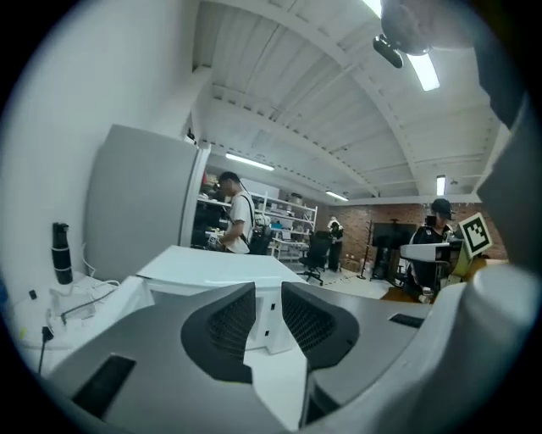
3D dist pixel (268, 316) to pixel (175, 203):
60 cm
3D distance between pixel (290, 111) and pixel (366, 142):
156 cm
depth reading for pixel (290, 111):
172 cm
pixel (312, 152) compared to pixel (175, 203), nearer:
pixel (175, 203)
